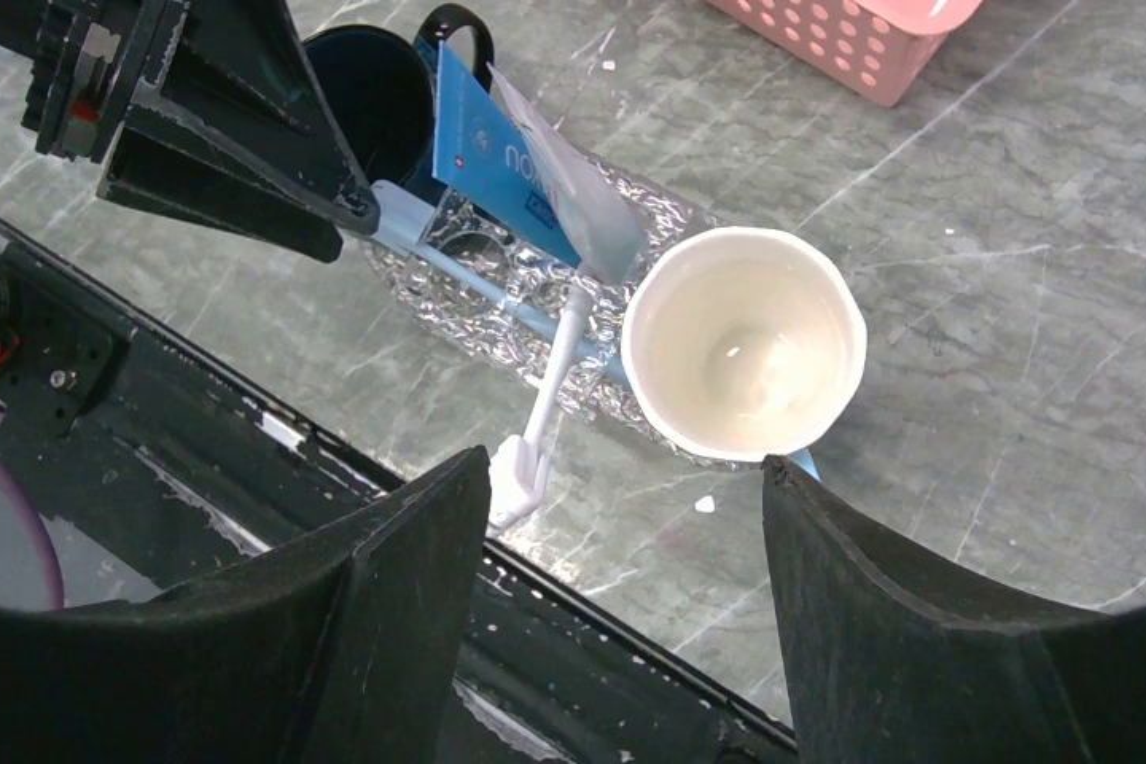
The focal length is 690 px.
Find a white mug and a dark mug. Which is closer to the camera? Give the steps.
White mug: pixel (745, 341), depth: about 29.8 cm
Dark mug: pixel (374, 70), depth: about 33.2 cm
Depths: 29.8 < 33.2
Closer to the camera: white mug
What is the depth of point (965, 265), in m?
0.339
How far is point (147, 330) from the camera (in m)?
0.414
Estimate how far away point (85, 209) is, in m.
0.432
